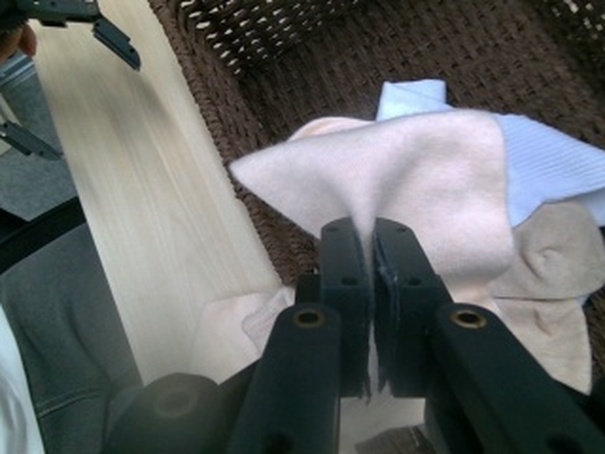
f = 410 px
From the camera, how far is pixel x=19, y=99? 129.1 centimetres
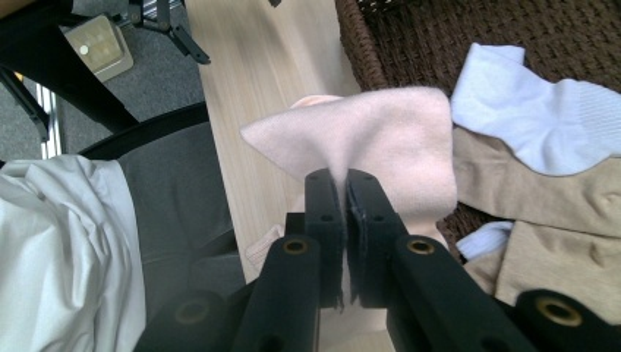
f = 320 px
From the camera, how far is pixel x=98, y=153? 57.5 centimetres
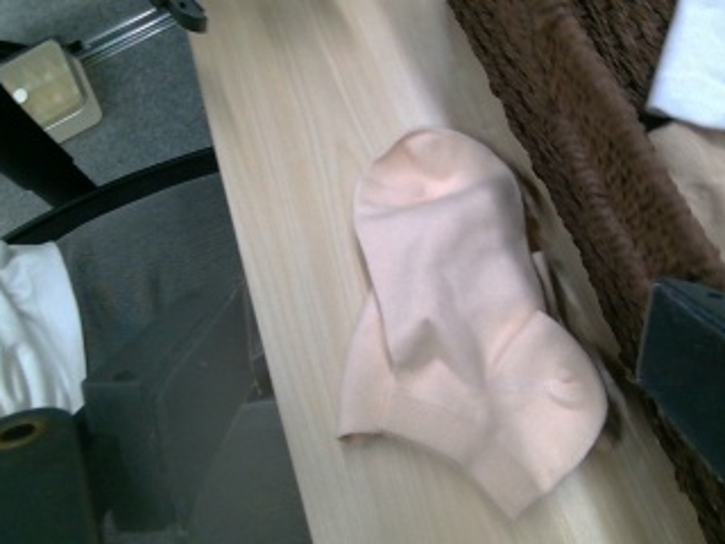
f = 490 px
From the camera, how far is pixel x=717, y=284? 10.1 centimetres
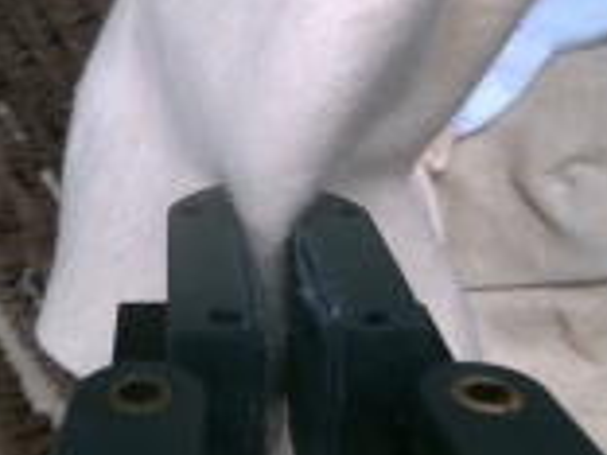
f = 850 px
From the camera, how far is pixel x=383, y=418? 8.1 centimetres
